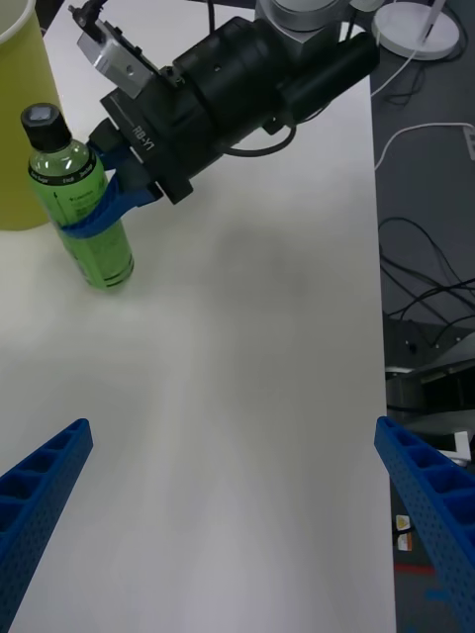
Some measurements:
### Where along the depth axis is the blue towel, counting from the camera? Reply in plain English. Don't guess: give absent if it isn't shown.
absent

### Depth to the bottle, please. Reply in plain English. Don't guess: give absent if it isn't shown.
Estimated at 33.3 cm.

